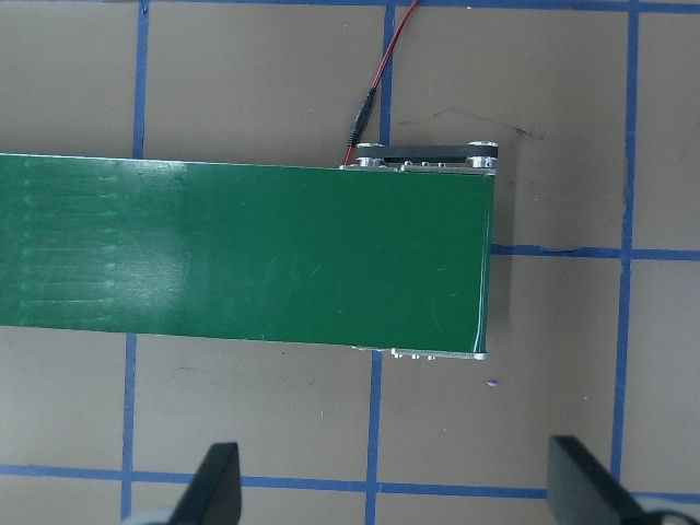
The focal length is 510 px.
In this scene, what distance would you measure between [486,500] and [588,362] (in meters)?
0.17

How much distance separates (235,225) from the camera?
1.406ft

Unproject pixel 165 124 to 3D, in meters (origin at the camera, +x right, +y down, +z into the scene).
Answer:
(-0.186, -0.136, 0.498)

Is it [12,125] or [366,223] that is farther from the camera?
[12,125]

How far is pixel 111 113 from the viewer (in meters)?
0.50

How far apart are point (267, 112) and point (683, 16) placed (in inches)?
16.33

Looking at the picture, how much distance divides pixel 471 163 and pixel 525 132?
10.1 cm

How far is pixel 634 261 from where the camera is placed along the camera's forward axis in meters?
0.49

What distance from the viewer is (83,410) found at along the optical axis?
506 mm

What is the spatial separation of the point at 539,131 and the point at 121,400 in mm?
491

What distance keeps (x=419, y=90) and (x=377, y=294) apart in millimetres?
211

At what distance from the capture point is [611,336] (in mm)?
495

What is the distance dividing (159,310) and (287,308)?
109 mm

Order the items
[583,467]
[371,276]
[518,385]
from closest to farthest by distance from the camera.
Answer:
[583,467] < [371,276] < [518,385]

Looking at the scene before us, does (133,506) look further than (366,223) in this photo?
Yes

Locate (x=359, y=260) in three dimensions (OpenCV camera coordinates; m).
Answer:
(0.004, -0.001, 0.427)

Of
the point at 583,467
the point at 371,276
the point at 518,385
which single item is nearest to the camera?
the point at 583,467

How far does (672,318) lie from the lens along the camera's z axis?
0.49 metres

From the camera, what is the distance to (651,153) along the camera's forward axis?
1.610 ft

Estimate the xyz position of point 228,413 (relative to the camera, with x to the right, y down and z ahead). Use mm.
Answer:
(-126, 151, 503)

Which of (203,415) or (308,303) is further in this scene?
(203,415)

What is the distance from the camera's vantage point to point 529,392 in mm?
498

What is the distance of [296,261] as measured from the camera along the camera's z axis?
0.43m
